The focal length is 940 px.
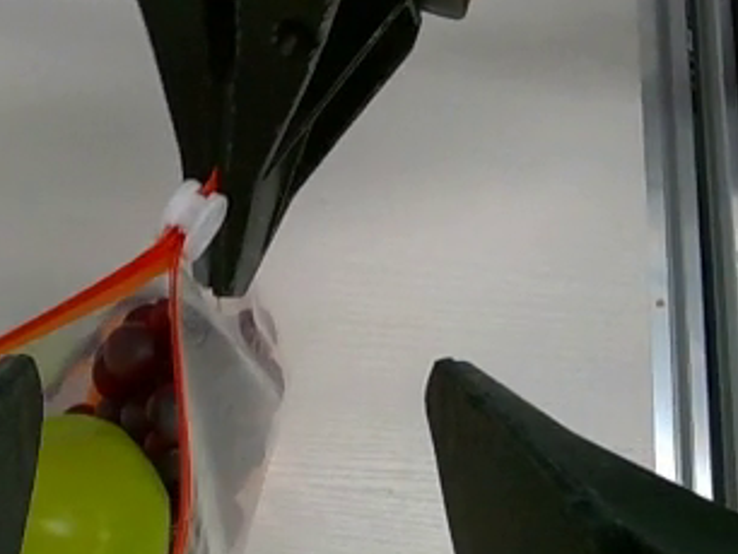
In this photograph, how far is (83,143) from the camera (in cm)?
47.9

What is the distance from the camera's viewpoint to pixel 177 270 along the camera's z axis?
196 mm

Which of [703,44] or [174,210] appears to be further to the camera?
[703,44]

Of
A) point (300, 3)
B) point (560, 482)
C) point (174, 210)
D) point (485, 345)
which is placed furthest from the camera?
point (485, 345)

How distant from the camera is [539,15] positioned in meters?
0.540

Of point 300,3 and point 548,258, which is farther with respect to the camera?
point 548,258

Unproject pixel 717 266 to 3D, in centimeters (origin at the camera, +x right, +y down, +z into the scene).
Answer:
(17.9, -0.6, 51.2)

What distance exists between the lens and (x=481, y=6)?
0.537 meters

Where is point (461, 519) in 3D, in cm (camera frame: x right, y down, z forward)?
(1.3, 3.4, 13.6)

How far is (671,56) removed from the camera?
0.544 meters

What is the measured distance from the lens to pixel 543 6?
54.2cm

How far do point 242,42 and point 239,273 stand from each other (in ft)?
0.210

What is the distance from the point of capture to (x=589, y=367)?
0.481 m

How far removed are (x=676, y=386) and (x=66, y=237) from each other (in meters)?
0.313

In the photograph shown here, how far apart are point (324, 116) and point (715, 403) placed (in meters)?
0.332

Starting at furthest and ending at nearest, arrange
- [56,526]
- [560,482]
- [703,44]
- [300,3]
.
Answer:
[703,44] > [56,526] > [300,3] > [560,482]

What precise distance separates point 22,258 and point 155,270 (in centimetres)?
29.3

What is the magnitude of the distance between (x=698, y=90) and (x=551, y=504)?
490 millimetres

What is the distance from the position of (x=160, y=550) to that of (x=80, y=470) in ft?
0.122

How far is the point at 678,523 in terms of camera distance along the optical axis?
88 mm

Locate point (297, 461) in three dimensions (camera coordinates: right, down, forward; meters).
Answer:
(-0.034, 0.087, 0.446)

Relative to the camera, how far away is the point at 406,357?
46.9cm

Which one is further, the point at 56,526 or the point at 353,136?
the point at 353,136
